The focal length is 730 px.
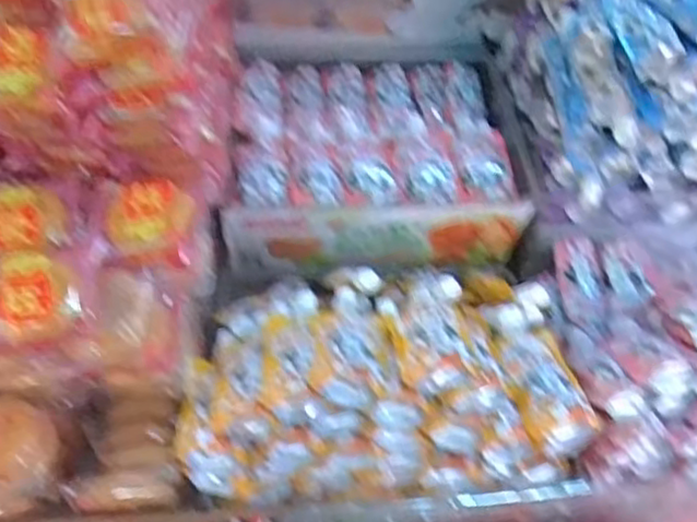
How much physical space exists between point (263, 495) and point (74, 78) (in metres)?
0.353

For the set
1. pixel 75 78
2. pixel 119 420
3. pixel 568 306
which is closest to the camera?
pixel 75 78

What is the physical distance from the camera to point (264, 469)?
56.8cm

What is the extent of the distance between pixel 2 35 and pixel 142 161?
0.142 metres

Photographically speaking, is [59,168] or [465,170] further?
[465,170]

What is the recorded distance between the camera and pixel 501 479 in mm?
598

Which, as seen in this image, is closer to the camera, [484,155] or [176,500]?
[176,500]

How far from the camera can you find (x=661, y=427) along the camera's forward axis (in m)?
0.586

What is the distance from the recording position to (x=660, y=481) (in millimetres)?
613

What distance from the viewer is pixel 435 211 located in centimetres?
69.0

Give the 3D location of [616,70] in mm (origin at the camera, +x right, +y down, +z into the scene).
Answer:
(226, -161, 617)

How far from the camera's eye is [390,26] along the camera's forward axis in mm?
809

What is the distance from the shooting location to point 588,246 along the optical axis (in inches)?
28.56

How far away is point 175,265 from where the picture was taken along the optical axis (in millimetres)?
569

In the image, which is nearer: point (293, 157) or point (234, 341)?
point (234, 341)

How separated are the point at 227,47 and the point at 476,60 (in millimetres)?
295

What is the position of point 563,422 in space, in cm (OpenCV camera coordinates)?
(16.5, 12.4, 56.4)

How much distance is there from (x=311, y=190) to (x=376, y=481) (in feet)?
0.869

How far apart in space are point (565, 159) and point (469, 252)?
134 mm

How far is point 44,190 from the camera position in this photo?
593mm

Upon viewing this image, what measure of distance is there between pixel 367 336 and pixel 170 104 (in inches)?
9.34

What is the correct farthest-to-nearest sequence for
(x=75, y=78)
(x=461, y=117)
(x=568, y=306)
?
(x=461, y=117) > (x=568, y=306) > (x=75, y=78)

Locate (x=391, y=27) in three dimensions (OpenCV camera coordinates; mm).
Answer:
(48, -258, 809)
